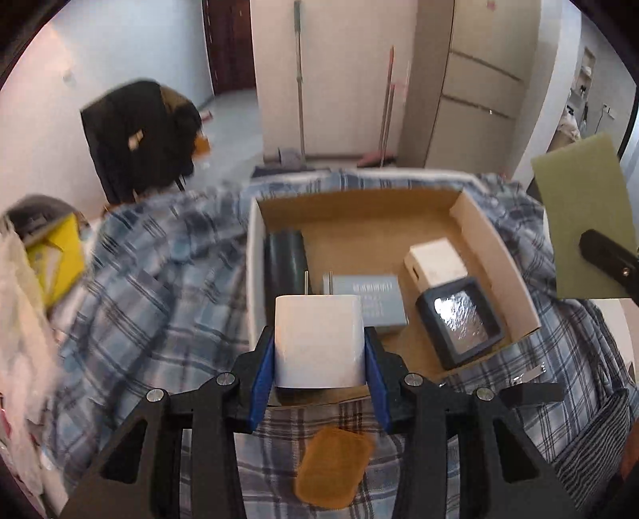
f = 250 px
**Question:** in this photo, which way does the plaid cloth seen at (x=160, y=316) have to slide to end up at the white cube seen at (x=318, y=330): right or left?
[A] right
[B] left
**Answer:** [A] right

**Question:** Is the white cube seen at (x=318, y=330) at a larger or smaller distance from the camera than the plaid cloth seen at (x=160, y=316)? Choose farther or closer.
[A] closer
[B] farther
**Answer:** [A] closer

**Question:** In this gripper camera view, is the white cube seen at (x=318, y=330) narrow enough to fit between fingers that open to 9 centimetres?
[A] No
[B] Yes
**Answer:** [B] Yes

